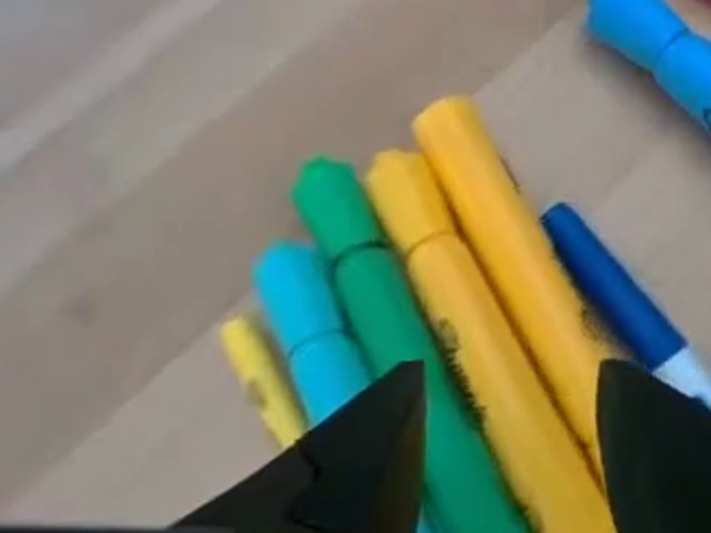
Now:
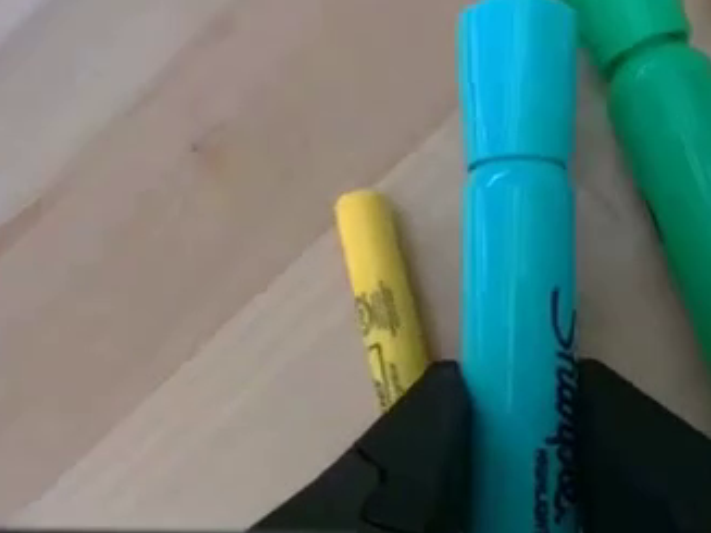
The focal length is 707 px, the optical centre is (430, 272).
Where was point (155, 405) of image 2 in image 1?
[25, 500]
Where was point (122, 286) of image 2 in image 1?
[5, 410]
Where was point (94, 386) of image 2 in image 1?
out of view
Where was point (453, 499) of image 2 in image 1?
on the gripper
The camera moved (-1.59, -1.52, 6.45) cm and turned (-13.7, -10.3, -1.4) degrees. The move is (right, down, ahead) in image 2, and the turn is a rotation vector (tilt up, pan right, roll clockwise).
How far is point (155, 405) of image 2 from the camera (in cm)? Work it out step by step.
In image 1: (25, 500)
Lens distortion: small
Without the rotation = (25, 500) rotated by (13.7, 10.3, 1.4) degrees = (190, 306)
Shift in y = 306 - 405 = -99 px
Pixels from centre = 306 - 272 = 34 px
Depth = (focal length * move down - pixels from centre * move ahead) / shift = (707 * (-1.52) - 34 * 6.45) / (-99) = (-1074.64 - 219.3) / (-99) = -1293.94 / (-99) = 13.1 cm
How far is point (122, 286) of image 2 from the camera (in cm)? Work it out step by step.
In image 1: (5, 410)
Lens distortion: small
Without the rotation = (5, 410) rotated by (13.7, 10.3, 1.4) degrees = (167, 227)
Shift in y = 227 - 286 = -59 px
Pixels from centre = 227 - 272 = -45 px
Depth = (focal length * move down - pixels from centre * move ahead) / shift = (707 * (-1.52) - (-45) * 6.45) / (-59) = (-1074.64 - (-290.25)) / (-59) = -784.39 / (-59) = 13.3 cm
